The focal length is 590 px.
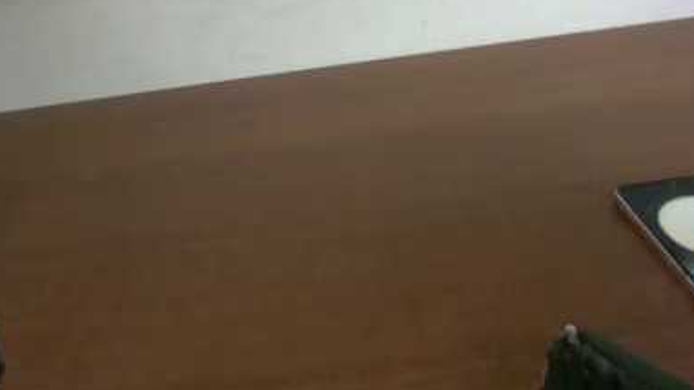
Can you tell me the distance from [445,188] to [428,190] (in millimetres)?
11

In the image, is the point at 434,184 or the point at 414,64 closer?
the point at 434,184

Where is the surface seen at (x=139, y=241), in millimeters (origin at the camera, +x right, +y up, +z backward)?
(-145, -33, -404)

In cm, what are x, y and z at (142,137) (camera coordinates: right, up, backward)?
(-18.8, 5.2, -52.6)

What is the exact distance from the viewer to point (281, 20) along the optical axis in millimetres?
581

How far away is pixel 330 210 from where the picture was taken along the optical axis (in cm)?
41.6

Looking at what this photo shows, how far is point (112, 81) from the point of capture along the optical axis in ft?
1.951

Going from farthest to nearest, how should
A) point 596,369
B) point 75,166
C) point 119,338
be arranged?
point 75,166
point 119,338
point 596,369

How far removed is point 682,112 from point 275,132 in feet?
1.054

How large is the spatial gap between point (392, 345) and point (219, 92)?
1.196ft

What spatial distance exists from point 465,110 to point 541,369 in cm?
26.4

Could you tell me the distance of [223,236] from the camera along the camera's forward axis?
1.318 ft

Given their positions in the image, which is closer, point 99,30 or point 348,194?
point 348,194

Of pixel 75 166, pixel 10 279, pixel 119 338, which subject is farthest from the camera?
pixel 75 166

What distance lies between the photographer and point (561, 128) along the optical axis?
474mm

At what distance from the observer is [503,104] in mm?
516

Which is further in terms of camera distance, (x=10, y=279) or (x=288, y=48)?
(x=288, y=48)

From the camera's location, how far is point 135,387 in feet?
0.998

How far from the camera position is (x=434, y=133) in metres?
0.487

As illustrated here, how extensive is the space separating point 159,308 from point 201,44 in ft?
1.067

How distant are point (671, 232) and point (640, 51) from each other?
10.98 inches

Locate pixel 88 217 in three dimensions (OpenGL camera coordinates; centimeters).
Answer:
(-19.5, -1.8, -43.1)

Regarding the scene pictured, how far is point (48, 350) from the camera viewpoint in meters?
0.329
